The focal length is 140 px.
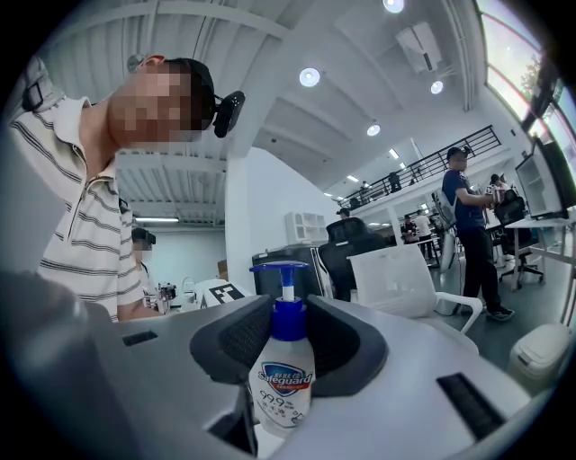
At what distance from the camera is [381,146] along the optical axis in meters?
4.415

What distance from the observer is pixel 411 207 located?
4.140 meters

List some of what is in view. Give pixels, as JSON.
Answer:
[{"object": "white soap dispenser", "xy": [283, 382]}, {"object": "small bin", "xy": [543, 352]}]

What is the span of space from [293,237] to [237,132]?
1996 mm

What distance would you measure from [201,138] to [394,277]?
2.458m

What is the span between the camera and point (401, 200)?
13.478 feet

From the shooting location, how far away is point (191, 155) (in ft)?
5.489

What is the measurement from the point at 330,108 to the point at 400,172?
3.593 metres

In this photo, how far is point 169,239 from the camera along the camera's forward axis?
11.147 feet

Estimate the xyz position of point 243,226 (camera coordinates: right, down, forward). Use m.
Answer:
(-0.491, -0.022, 1.435)

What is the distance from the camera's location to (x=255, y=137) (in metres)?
1.404

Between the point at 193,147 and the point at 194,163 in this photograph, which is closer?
the point at 193,147

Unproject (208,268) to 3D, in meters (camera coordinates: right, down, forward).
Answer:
(-2.495, 1.224, 3.796)

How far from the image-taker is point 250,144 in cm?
149.9

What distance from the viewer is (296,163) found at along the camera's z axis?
6249mm

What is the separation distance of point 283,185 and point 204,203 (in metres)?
2.067

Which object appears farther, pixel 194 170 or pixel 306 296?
pixel 194 170
